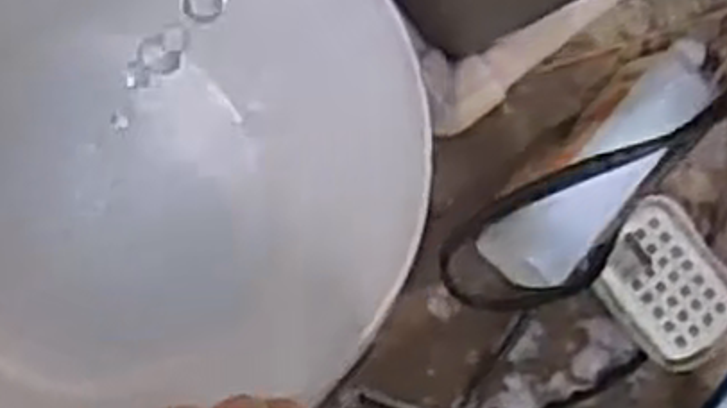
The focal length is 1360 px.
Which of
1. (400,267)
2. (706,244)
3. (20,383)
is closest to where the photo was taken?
(400,267)

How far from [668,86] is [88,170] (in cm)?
42.9

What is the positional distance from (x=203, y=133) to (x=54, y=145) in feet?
0.359

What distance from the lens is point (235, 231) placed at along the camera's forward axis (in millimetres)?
979

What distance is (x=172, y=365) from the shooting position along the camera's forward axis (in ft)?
3.105

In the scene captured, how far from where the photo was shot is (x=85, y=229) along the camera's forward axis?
98.6cm

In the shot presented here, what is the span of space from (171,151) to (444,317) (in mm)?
255

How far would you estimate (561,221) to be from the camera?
1.035 metres

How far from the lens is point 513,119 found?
43.24 inches

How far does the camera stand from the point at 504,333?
1075mm

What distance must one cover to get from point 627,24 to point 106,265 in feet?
1.527

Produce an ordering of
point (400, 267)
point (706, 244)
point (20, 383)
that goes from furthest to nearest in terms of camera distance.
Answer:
1. point (706, 244)
2. point (20, 383)
3. point (400, 267)

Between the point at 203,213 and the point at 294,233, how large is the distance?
3.49 inches

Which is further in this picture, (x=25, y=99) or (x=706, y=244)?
(x=706, y=244)

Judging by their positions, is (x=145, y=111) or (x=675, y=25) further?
(x=675, y=25)

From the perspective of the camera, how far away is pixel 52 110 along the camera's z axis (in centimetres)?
96.7

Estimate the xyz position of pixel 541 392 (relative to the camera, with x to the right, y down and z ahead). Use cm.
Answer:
(14.1, 15.1, 109.8)

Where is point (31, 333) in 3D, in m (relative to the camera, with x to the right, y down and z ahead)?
(-0.247, 0.096, 0.996)

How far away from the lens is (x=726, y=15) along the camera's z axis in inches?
45.34

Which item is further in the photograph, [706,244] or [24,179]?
[706,244]

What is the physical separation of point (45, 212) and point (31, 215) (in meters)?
0.011

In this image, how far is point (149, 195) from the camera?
3.209ft

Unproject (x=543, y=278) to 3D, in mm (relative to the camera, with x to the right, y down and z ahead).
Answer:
(132, 55, 1021)
